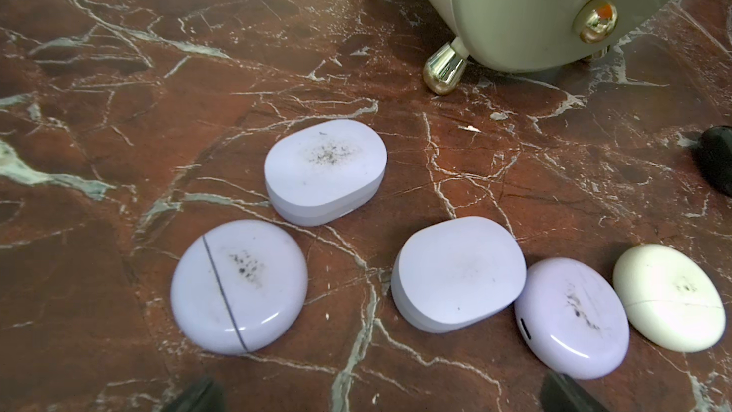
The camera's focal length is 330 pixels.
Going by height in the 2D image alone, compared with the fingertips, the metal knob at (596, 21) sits higher.
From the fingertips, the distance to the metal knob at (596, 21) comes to 21.9 centimeters.
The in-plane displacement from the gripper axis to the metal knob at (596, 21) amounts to 12.6 centimeters to the right and 8.6 centimeters up.
